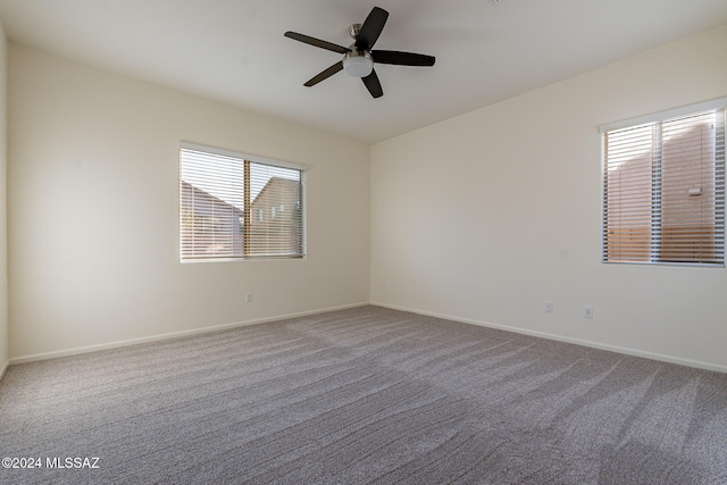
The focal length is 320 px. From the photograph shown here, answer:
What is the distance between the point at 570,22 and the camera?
2.59 m

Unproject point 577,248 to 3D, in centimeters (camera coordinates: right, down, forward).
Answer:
(231, 6, 347)

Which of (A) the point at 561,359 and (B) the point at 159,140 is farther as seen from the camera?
(B) the point at 159,140

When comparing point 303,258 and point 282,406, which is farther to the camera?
point 303,258

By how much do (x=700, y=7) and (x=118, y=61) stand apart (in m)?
5.01

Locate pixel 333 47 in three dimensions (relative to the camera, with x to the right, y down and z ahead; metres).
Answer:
(-0.23, -1.50, 2.47)

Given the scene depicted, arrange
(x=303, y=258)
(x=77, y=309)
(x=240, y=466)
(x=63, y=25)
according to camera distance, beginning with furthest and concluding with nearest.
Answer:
(x=303, y=258) > (x=77, y=309) > (x=63, y=25) > (x=240, y=466)

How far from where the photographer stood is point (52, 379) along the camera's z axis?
2590 millimetres

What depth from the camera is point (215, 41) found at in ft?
9.29

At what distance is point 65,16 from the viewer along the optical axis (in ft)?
8.33

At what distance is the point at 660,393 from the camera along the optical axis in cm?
233

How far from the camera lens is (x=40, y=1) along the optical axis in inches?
93.7

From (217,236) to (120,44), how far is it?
2136mm

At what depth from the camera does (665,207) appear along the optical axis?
3.02 meters

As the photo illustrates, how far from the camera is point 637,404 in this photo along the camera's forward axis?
217 cm

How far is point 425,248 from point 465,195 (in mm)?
999

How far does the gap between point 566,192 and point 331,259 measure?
335 cm

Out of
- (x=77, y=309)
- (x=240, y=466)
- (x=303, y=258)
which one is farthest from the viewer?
(x=303, y=258)

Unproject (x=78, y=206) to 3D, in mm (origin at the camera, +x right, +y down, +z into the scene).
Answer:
(-2812, -359, 3188)

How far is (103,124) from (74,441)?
298cm

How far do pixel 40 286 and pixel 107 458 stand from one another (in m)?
2.29

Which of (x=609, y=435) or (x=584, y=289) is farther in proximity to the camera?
(x=584, y=289)

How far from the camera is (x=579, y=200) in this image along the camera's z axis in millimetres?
3451
